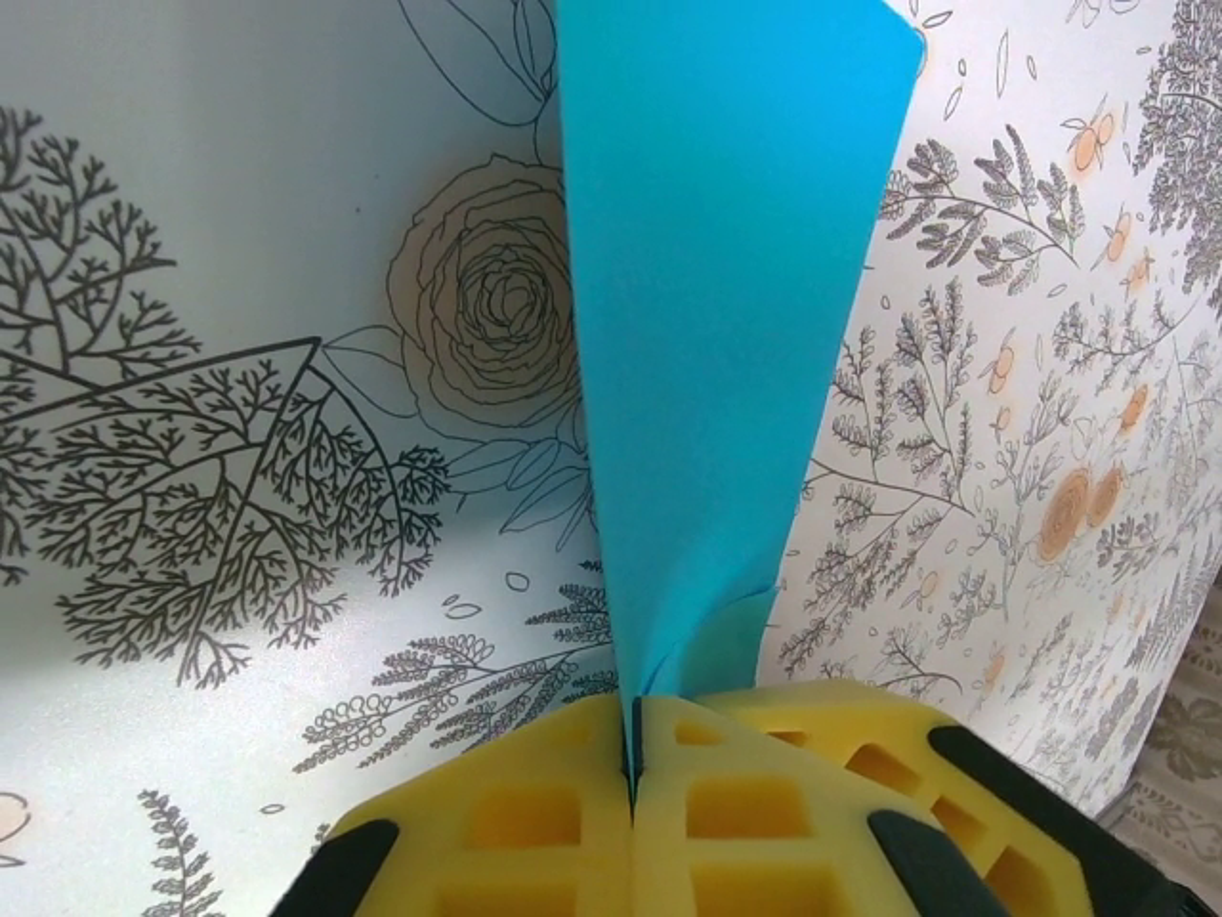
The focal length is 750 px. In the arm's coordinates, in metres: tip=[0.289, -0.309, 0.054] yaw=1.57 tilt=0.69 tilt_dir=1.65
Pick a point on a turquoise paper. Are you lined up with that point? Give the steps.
Turquoise paper: pixel (732, 125)
Where the gripper would land if lowered vertically: (478, 602)
Gap right in the image ≈ 0.044 m
Gap up in the image ≈ 0.071 m
Image right, in the arm's axes = (cos(yaw), sin(yaw)) = (cos(1.57), sin(1.57)) = (0.001, 1.000)
Image up, in the arm's axes = (-sin(yaw), cos(yaw)) = (-1.000, 0.001)
Move = gap right · image right + gap up · image up = 0.044 · (0.001, 1.000) + 0.071 · (-1.000, 0.001) = (-0.071, 0.044) m
Goal = tip + move = (0.289, -0.309) + (-0.071, 0.044) = (0.218, -0.265) m
Length of the move = √((-0.071)² + 0.044²) = 0.084 m
Lined up (within 0.02 m)? 0.084 ≥ 0.02, so no
